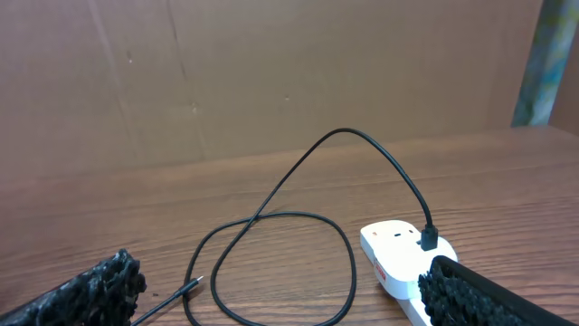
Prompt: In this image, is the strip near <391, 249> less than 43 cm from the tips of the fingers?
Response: Yes

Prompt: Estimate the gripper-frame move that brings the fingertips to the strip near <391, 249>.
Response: Right: 9.6 cm, down: 11.6 cm, forward: 14.3 cm

